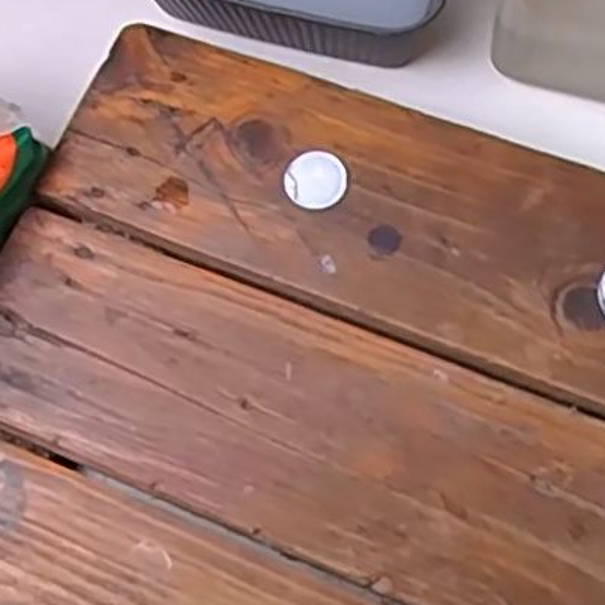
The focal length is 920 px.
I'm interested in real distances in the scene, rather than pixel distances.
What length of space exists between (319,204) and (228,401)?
91 mm

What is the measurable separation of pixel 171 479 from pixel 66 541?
0.044 metres

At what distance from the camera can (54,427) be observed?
382mm

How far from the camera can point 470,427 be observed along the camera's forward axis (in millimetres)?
366

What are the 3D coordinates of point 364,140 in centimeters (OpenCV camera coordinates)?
(2.7, -7.3, 40.5)

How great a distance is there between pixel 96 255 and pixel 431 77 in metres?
0.192

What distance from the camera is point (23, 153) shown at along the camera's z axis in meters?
0.394

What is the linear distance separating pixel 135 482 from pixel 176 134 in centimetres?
15.1

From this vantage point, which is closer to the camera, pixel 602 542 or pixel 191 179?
pixel 602 542

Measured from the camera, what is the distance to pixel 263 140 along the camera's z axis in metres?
0.409

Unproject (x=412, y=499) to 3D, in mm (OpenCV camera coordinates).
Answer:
(42, 73, 361)

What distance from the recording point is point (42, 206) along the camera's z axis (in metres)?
0.413

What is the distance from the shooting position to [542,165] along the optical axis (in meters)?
0.398

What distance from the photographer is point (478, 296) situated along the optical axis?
1.248ft

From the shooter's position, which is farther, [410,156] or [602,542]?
[410,156]

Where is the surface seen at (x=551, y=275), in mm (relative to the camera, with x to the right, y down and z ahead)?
(103, -12, 379)

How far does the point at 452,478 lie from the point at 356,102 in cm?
16.9

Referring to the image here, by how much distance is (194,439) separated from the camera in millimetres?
375

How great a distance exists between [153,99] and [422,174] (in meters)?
0.130

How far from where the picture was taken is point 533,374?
37.0cm
